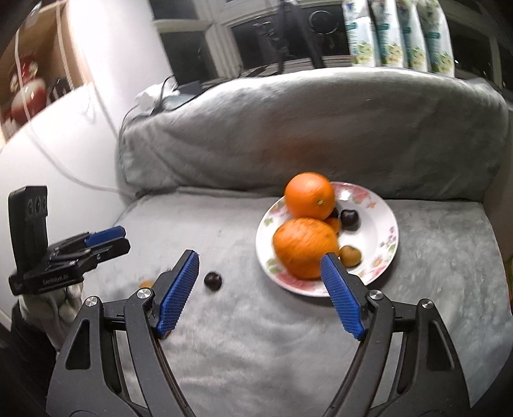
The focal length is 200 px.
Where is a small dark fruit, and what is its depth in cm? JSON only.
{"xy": [349, 217], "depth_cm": 23.9}
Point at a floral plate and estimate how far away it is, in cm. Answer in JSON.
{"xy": [376, 236], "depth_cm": 21.0}
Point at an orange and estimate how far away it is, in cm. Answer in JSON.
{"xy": [301, 241], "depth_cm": 18.3}
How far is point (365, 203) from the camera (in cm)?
24.7
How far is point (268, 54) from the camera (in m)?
0.84
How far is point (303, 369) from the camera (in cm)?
13.5
